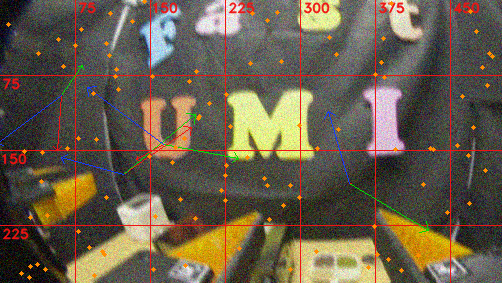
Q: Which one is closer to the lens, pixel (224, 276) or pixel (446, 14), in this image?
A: pixel (224, 276)
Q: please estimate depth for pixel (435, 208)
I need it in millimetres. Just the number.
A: 654
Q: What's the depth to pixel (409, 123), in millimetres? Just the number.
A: 703
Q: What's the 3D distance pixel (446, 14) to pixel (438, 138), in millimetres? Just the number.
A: 791
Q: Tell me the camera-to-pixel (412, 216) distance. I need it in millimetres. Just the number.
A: 696
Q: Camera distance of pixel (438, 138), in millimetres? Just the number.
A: 657
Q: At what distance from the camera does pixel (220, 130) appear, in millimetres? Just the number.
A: 915
